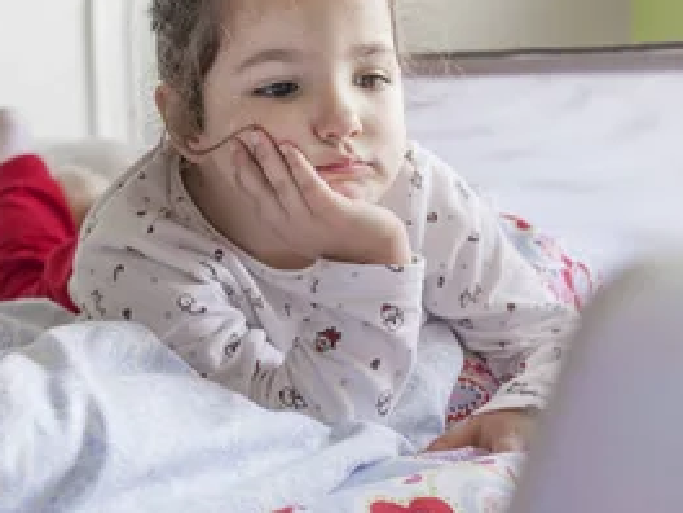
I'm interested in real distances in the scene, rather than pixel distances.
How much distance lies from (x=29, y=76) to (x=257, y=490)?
4.98 feet

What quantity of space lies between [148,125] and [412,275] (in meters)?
1.15

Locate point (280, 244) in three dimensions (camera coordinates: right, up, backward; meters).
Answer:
(-0.04, 0.01, -1.05)

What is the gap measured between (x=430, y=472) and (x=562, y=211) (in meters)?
0.78

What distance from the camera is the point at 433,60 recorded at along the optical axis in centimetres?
157

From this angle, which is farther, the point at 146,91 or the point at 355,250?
the point at 146,91

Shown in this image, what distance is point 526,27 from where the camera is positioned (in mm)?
2705

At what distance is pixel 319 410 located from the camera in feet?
3.25

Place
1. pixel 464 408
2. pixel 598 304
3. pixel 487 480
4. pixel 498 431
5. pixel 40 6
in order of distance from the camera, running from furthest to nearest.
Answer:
pixel 40 6, pixel 464 408, pixel 498 431, pixel 487 480, pixel 598 304

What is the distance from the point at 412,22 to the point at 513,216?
225 millimetres

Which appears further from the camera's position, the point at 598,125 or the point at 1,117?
the point at 1,117

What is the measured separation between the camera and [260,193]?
3.37 ft

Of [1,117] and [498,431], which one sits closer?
[498,431]

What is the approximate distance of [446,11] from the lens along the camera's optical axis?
8.41 feet

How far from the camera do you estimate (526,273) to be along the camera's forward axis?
120cm

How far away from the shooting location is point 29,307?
3.85 feet

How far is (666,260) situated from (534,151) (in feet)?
4.06

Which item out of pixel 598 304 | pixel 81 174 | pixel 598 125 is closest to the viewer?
pixel 598 304

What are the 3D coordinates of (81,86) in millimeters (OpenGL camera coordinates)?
(-386, 252, -2205)

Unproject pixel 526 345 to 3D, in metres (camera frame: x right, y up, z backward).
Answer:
(0.15, -0.07, -1.15)

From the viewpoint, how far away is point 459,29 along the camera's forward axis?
8.50 feet

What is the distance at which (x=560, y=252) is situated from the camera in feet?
4.31

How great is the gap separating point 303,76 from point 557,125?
1.37ft
